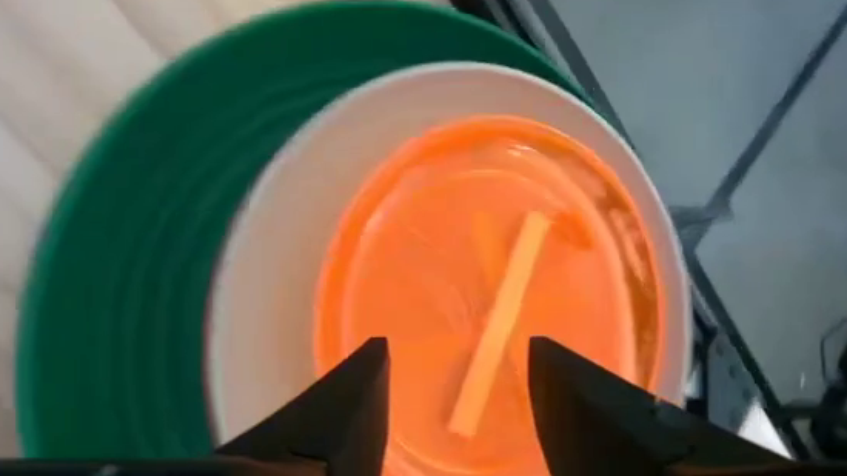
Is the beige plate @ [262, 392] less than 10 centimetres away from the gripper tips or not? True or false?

true

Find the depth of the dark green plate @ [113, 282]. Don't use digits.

fourteen centimetres

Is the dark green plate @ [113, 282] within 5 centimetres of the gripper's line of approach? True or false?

false

